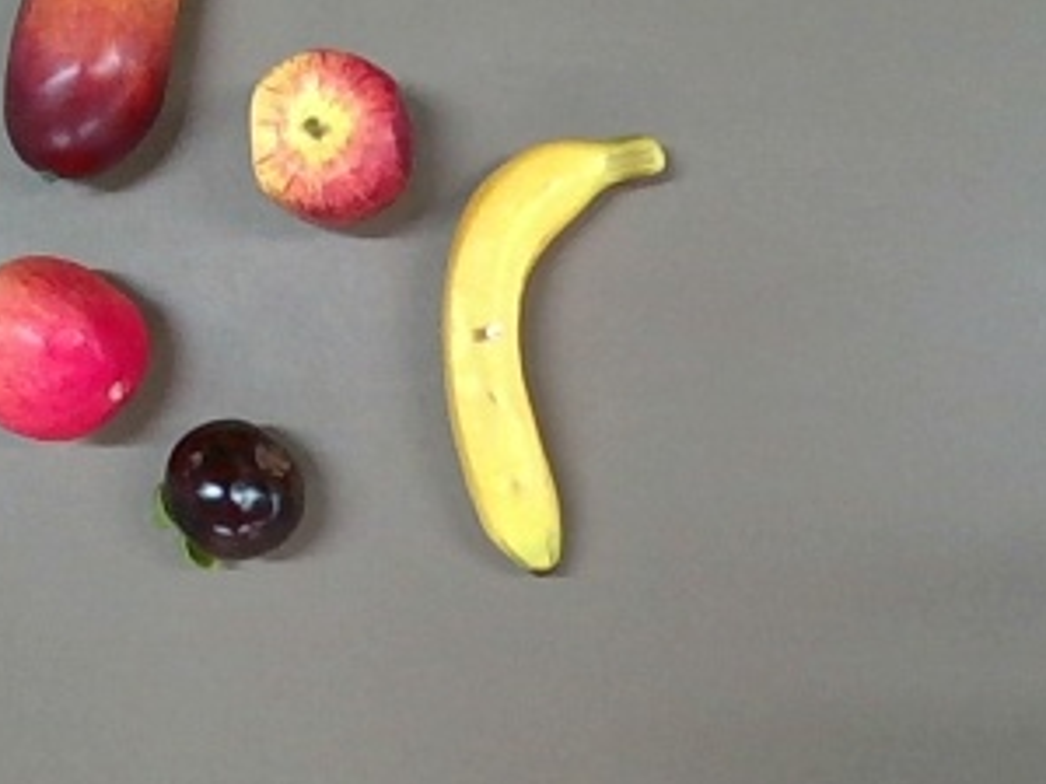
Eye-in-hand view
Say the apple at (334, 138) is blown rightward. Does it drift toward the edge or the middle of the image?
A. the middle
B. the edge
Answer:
A.
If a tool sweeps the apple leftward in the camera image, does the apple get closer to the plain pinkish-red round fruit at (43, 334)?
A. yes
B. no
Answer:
A.
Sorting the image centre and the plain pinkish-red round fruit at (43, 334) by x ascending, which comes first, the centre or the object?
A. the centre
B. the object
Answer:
B.
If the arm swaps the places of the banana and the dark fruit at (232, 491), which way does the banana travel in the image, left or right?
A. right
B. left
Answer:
B.
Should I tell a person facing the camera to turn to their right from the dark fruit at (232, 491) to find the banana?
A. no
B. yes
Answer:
A.
